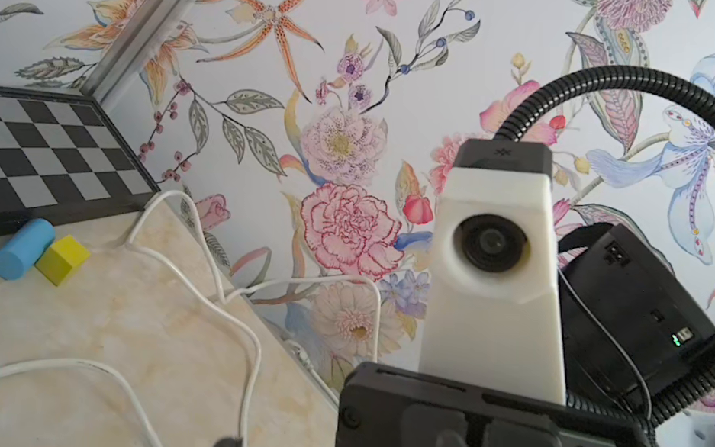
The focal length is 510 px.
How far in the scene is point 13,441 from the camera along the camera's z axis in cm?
38.6

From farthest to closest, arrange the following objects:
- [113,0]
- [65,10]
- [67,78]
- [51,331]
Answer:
[67,78] > [113,0] > [65,10] > [51,331]

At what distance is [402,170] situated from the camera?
0.721m

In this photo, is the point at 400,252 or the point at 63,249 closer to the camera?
the point at 63,249

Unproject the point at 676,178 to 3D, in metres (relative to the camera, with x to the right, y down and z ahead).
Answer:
(0.396, -0.056, 0.651)

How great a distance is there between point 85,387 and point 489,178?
0.440 metres

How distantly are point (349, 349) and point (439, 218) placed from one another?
0.671 m

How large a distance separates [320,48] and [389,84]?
110mm

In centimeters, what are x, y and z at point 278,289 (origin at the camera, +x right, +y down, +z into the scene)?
(-12.3, 9.1, 79.7)

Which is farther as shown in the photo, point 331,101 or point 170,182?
point 170,182

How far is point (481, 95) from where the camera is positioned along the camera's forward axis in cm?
67.8

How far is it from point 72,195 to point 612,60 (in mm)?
649

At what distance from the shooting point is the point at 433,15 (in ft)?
2.202

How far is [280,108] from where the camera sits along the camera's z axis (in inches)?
29.25

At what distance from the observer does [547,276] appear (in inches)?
5.66

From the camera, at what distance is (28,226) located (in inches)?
18.84

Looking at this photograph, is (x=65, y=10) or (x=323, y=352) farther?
(x=323, y=352)

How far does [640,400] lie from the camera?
0.214 meters

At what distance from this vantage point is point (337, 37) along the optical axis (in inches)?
27.75

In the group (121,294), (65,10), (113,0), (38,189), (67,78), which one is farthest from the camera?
(67,78)

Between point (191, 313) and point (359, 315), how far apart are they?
0.256 metres

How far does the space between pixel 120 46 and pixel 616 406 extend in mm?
779

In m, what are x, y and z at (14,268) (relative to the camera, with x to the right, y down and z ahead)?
(-0.306, 0.036, 0.454)
